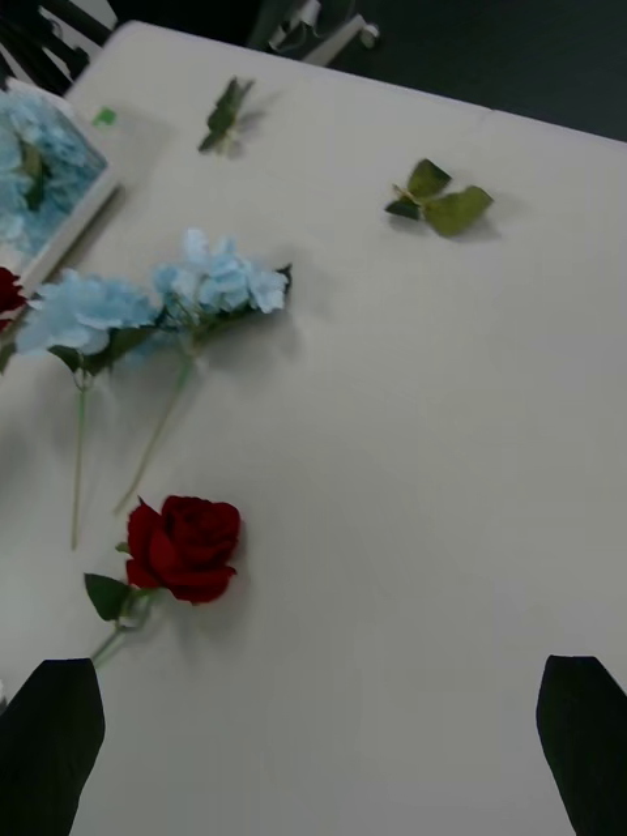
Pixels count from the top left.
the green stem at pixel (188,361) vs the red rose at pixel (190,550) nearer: red rose
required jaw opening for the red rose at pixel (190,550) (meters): 0.077
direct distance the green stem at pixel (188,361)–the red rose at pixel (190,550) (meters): 0.229
